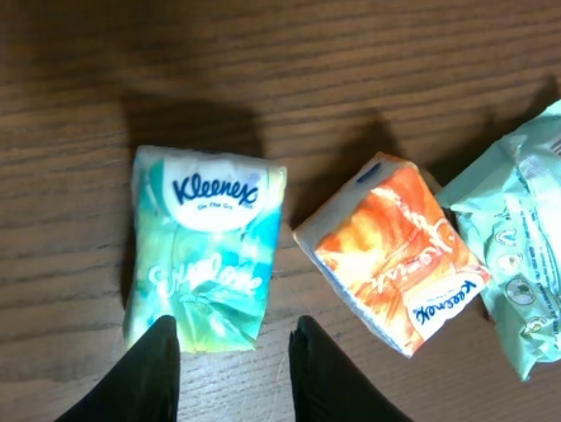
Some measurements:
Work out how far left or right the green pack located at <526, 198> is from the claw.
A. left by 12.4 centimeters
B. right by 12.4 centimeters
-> B
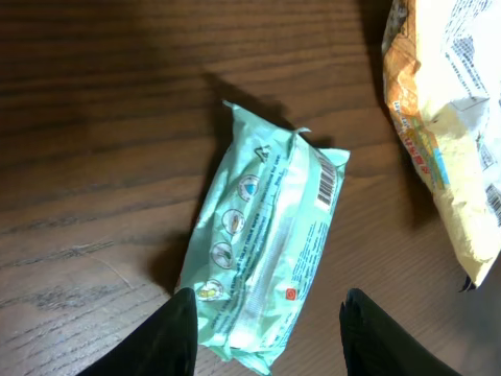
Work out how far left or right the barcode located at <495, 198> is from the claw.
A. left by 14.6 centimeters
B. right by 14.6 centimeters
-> B
